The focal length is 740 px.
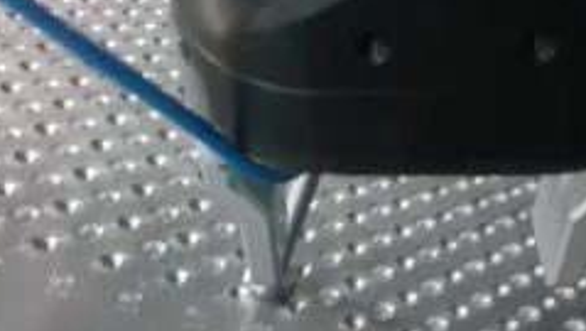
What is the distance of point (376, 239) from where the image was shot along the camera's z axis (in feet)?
0.94

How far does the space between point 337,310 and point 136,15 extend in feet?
0.66

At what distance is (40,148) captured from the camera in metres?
0.27

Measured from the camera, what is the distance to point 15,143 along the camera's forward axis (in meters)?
0.27

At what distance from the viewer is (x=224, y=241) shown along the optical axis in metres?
0.26

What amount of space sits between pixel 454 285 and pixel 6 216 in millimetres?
156

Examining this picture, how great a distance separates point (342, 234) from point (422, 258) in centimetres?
3.3

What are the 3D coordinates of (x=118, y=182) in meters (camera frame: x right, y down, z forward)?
(-0.061, 0.006, 0.267)

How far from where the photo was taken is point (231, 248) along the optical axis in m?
0.26

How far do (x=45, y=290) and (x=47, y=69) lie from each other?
12.4cm

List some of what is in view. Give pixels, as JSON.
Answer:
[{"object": "blue cable", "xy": [74, 45]}]

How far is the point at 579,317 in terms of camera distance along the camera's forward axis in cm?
28.0

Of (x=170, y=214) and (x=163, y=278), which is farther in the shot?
(x=170, y=214)

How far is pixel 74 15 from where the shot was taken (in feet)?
1.20

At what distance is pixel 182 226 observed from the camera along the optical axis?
0.847 feet

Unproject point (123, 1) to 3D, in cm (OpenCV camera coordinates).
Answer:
(-8.4, -8.2, 39.1)

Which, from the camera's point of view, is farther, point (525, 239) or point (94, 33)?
point (94, 33)

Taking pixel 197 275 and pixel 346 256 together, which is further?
pixel 346 256
